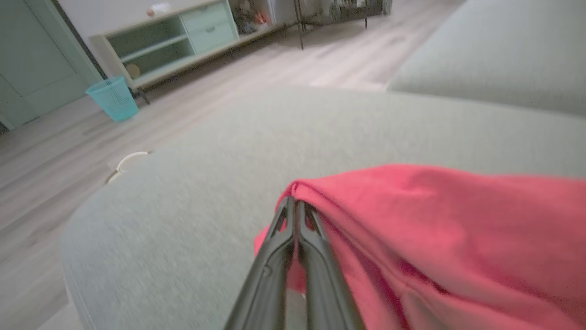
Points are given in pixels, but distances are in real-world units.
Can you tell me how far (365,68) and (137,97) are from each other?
1.796m

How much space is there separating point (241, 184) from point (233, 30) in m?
2.084

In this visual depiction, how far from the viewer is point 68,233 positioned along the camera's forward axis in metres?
0.292

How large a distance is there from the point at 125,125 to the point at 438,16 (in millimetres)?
2554

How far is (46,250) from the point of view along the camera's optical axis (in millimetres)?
742

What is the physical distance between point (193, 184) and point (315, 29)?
256.3 centimetres

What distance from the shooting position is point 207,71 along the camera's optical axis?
2.008m

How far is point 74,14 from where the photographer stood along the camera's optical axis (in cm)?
138.8

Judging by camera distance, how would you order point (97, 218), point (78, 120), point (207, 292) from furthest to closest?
1. point (78, 120)
2. point (97, 218)
3. point (207, 292)

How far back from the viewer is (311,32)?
2.261m

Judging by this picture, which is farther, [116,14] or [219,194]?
[116,14]

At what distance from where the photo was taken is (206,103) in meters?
1.448

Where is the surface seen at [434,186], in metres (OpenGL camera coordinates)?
(0.083, -0.013, -0.134)

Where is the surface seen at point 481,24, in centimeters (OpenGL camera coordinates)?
(46.7, 34.9, -54.4)

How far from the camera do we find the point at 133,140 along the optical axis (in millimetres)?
1274

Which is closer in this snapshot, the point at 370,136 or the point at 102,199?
the point at 370,136

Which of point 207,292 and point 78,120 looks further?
point 78,120

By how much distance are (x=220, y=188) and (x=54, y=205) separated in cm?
120.5

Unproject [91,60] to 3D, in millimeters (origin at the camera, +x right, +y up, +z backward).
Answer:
(-1405, 729, -1520)

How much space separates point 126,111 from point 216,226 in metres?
1.728

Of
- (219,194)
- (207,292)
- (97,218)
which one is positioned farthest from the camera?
(97,218)

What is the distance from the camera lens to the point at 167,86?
1.932 m

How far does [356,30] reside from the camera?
198.7 centimetres
